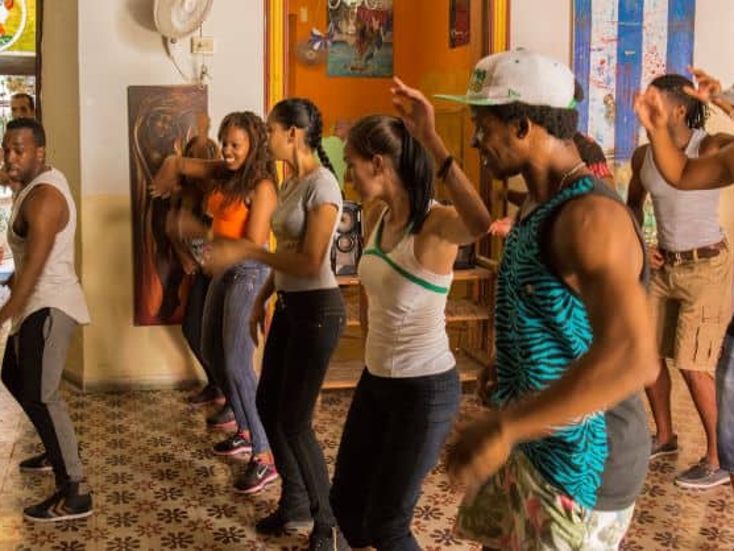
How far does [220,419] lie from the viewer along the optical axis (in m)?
5.20

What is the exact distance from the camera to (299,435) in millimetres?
3454

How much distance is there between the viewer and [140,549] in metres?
3.68

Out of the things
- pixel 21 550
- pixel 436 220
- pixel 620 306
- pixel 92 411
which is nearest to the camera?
pixel 620 306

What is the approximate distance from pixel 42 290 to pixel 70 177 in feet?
7.28

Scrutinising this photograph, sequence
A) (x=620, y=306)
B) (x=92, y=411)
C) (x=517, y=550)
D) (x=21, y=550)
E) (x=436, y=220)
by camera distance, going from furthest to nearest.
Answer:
(x=92, y=411), (x=21, y=550), (x=436, y=220), (x=517, y=550), (x=620, y=306)

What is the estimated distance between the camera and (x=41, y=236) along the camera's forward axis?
365 cm

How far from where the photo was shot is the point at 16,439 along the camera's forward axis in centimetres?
497

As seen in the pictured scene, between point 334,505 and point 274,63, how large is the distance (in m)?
3.62

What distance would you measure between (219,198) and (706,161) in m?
2.16

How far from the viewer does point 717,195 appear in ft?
14.8

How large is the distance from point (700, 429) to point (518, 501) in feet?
11.9

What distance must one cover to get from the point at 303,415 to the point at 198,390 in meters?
2.63

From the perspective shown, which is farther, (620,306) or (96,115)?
(96,115)

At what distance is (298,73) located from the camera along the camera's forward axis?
8.89 meters

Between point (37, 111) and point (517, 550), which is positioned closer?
point (517, 550)

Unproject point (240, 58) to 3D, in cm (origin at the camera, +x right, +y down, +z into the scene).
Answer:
(-75, -129, 577)

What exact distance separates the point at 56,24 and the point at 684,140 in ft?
12.1

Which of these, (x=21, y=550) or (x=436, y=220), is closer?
(x=436, y=220)

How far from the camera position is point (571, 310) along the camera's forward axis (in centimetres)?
181

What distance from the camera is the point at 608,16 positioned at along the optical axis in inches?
248

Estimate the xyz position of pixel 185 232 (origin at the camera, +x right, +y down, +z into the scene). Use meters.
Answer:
(-1.00, -0.24, 5.35)

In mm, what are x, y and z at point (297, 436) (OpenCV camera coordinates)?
(-248, 573, 3458)
